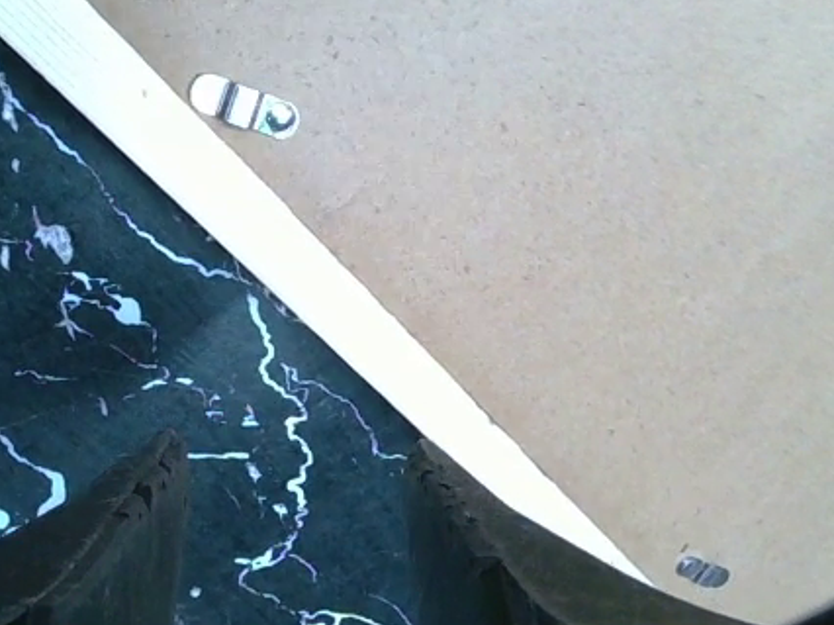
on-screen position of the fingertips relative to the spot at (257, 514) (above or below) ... above
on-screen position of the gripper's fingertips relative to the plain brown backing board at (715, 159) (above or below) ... below
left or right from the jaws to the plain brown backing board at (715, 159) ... right
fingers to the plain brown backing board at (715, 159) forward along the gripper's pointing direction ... 0.09 m
